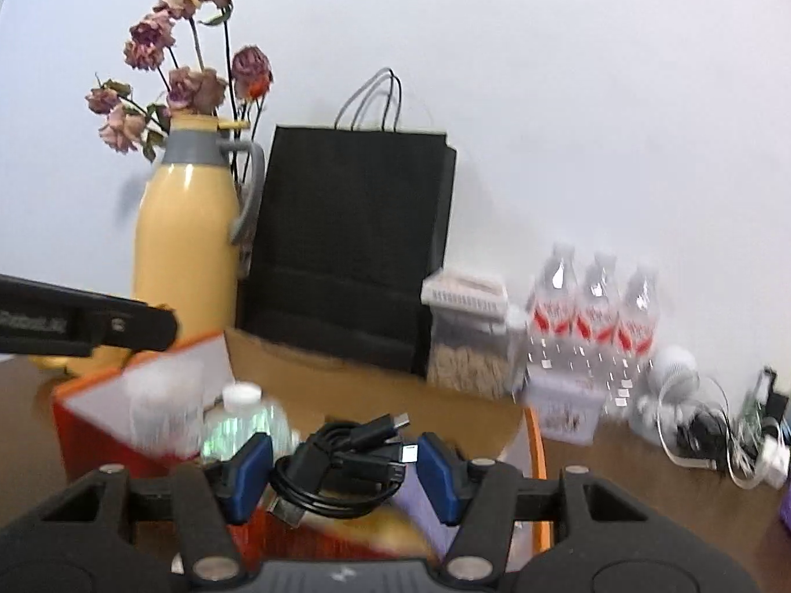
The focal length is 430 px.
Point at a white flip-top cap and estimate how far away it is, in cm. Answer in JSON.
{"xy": [242, 393], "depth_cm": 42.9}
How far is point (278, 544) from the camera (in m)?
0.195
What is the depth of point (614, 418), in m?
0.527
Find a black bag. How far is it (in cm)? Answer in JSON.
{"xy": [354, 213], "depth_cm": 52.7}
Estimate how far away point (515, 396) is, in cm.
50.9
